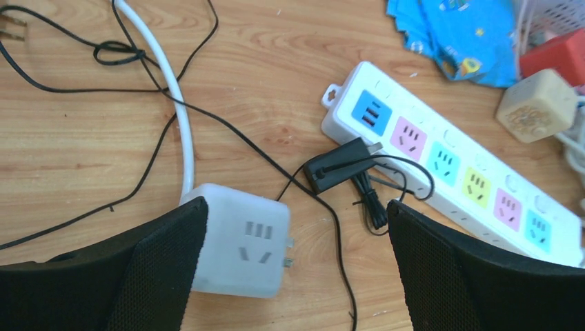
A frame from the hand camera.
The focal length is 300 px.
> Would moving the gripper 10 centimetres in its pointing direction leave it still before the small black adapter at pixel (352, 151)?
No
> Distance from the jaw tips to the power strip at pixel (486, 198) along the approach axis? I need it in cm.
8.2 centimetres
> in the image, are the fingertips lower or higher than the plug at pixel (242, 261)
Higher
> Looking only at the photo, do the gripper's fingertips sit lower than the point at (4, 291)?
No
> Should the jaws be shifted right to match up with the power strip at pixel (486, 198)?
Yes
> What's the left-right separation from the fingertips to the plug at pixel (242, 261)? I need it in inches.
Left: 1.1 inches
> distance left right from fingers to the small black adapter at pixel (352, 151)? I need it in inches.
Right: 1.6 inches
